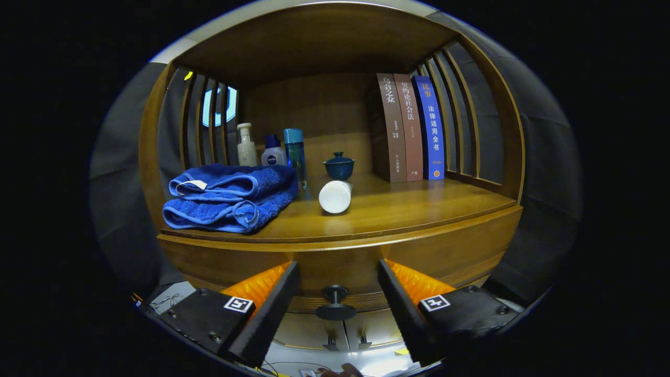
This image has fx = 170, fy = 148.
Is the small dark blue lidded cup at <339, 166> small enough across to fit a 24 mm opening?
no
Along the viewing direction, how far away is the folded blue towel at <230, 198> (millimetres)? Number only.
164
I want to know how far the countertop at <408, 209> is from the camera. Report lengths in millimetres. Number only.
186
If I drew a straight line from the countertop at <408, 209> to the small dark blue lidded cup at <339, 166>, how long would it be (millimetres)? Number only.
206
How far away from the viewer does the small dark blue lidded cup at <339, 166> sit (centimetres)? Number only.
35.4
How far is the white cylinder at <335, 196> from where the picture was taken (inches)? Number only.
7.2
